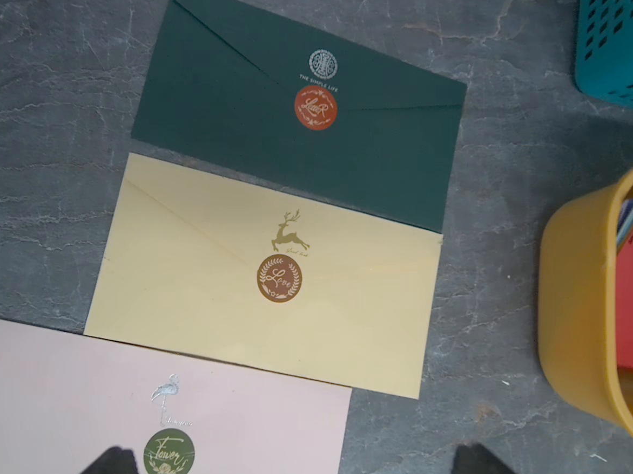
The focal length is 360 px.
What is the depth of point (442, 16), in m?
0.275
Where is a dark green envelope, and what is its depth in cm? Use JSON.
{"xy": [300, 114], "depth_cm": 25.1}
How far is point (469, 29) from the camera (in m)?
0.278
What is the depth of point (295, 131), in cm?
24.9
